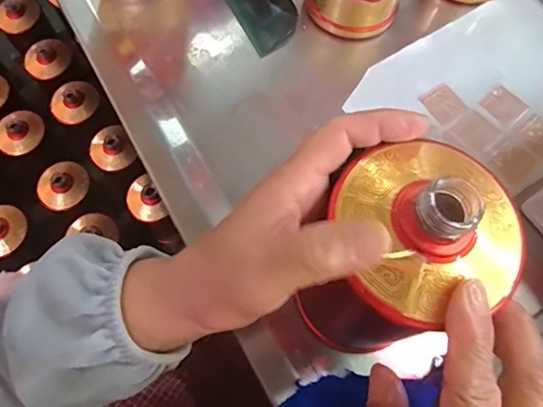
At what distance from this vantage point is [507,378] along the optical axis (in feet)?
0.685

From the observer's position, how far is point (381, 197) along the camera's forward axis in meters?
0.221

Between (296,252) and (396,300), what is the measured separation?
4.9 centimetres

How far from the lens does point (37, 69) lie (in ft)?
2.946

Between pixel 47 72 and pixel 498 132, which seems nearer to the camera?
pixel 498 132

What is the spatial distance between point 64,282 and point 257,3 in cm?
32.2

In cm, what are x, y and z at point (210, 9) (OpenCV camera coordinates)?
(-6.2, -19.8, 48.1)

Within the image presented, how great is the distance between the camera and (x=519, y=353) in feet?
0.696

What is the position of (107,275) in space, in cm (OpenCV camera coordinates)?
(-8.5, 3.7, 25.8)

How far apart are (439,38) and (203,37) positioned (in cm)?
23.9

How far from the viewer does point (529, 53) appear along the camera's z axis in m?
0.482

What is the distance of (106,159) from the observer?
2.801 feet

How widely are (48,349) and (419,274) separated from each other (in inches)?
7.00

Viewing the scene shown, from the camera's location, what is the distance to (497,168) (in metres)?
0.420

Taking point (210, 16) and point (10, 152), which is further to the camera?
point (10, 152)

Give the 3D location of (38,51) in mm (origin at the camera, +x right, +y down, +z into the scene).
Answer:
(-437, -286, 893)

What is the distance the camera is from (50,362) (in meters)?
0.244

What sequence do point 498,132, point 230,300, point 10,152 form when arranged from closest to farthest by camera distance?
point 230,300 → point 498,132 → point 10,152

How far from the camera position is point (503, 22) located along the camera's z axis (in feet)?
1.594

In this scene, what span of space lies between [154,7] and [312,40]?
0.553 ft

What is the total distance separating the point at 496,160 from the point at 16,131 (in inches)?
30.31

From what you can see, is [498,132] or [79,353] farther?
[498,132]

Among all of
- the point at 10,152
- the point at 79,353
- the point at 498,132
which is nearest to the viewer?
the point at 79,353
